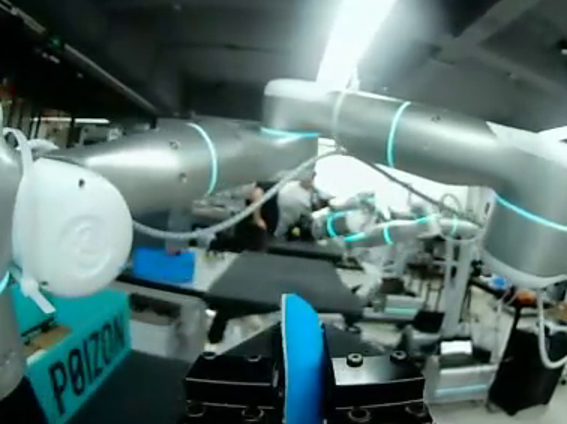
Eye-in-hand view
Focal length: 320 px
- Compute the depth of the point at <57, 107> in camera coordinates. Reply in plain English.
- About 366 centimeters.
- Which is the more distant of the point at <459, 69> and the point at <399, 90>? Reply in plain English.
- Probably the point at <399, 90>.
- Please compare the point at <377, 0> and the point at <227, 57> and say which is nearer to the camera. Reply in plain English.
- The nearer one is the point at <377, 0>.
